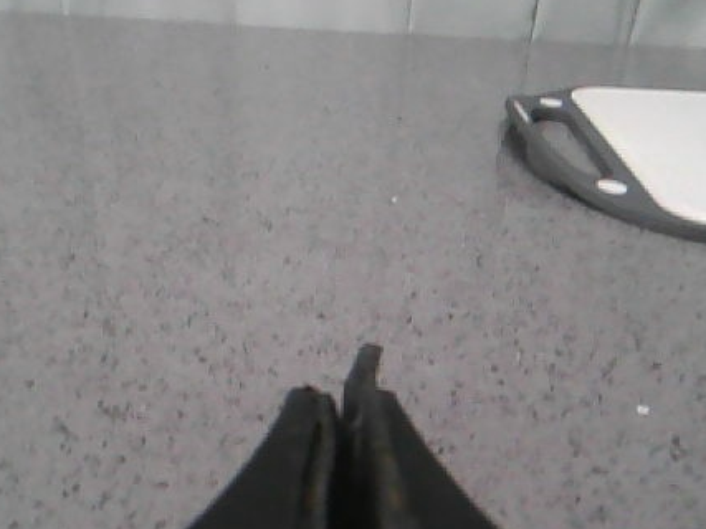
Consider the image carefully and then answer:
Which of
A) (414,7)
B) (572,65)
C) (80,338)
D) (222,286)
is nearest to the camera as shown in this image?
(80,338)

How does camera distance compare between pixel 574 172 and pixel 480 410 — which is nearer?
pixel 480 410

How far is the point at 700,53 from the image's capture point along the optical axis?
73.3 cm

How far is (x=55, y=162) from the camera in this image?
0.421 meters

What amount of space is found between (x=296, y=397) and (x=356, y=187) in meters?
0.302

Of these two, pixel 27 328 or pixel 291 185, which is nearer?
pixel 27 328

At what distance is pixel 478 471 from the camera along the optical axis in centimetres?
23.3

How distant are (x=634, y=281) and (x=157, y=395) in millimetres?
200

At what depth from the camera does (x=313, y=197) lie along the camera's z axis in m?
0.400

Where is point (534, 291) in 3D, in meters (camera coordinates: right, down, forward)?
(0.074, 0.011, 0.328)

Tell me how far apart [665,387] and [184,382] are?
0.526ft

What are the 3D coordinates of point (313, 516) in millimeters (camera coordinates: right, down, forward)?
(-4, 28, 90)

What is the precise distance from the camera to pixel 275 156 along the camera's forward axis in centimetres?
44.7

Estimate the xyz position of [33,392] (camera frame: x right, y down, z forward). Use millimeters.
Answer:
(-100, 40, 255)

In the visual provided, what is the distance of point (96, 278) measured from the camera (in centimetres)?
31.9

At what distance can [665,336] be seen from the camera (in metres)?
0.303

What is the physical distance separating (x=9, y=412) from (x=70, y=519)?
52 mm

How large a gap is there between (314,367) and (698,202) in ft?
0.764

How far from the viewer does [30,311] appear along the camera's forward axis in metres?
0.295

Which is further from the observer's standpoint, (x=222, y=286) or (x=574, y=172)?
(x=574, y=172)

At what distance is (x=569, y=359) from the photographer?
28.6 cm

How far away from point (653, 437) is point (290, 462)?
0.187 meters

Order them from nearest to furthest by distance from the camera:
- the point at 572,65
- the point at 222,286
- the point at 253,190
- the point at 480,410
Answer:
the point at 480,410 → the point at 222,286 → the point at 253,190 → the point at 572,65
